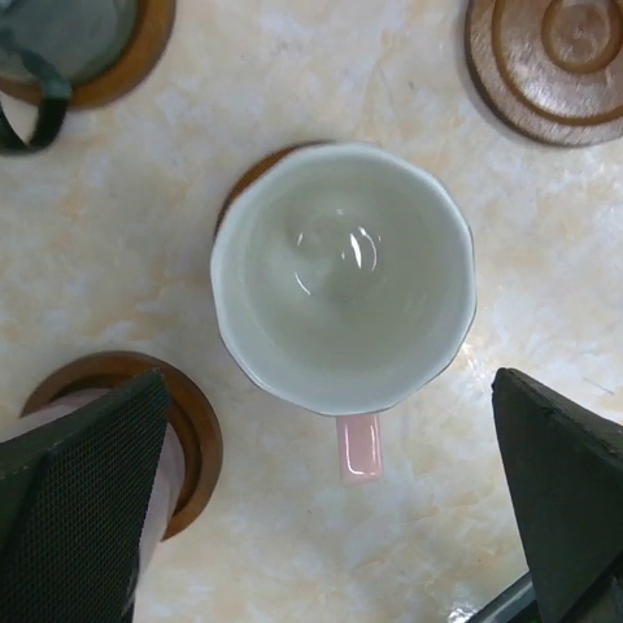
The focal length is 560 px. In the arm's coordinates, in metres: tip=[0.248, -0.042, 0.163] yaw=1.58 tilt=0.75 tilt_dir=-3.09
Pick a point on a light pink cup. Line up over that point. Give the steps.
Light pink cup: at (342, 260)
Spot straight below the gripper: (335, 353)
Gap right in the picture ~ 0.000 m
Gap up in the picture ~ 0.029 m
Picture right, in the arm's axes = (cos(yaw), sin(yaw)) = (cos(1.58), sin(1.58)) = (-0.009, 1.000)
Picture up, in the arm's axes = (-sin(yaw), cos(yaw)) = (-1.000, -0.009)
Move = gap right * picture right + gap up * picture up = 0.000 * (-0.009, 1.000) + 0.029 * (-1.000, -0.009) = (-0.029, 0.000) m
Target = tip + move = (0.248, -0.042) + (-0.029, 0.000) = (0.219, -0.042) m
Distance to move = sqrt((-0.029)**2 + 0.000**2) = 0.029 m
Lined up before the move (within 0.02 m)? 0.029 >= 0.02, so no
